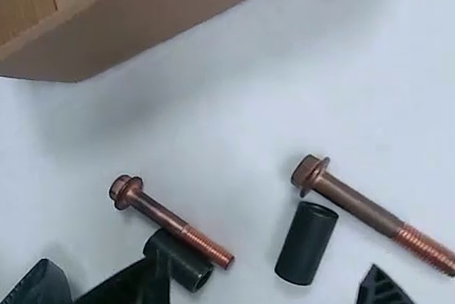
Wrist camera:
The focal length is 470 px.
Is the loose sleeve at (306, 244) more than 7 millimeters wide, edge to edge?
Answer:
yes
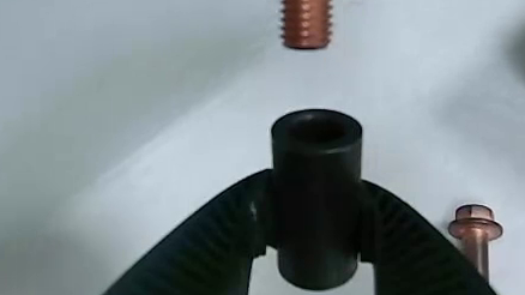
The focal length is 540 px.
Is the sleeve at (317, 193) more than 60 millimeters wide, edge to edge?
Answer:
no
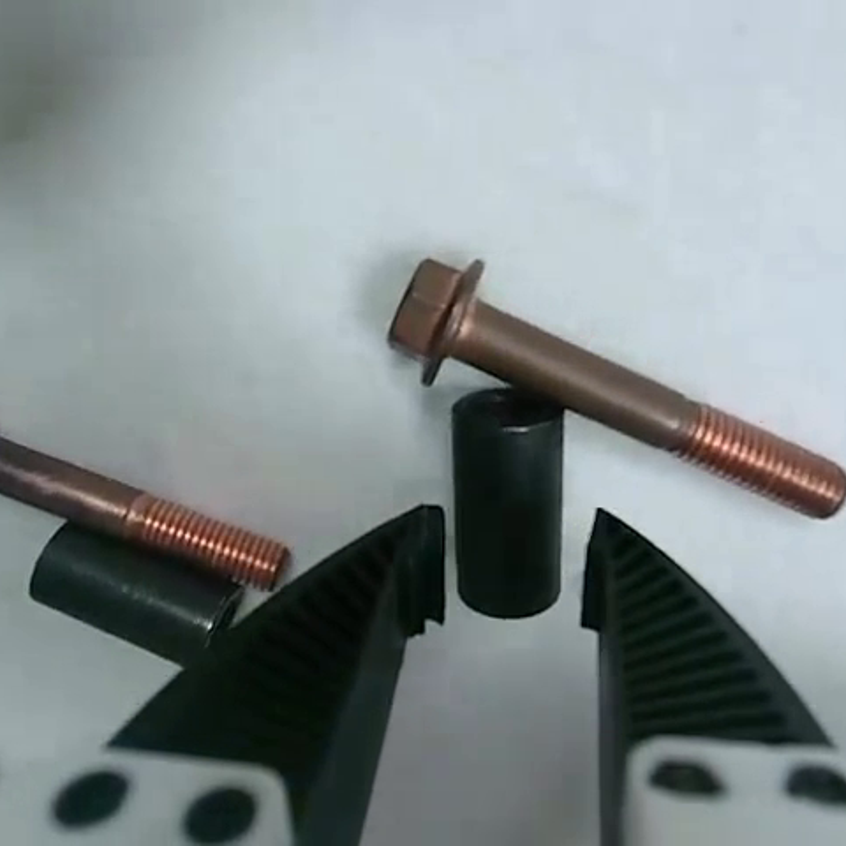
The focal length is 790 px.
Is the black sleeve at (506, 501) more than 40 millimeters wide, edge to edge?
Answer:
no
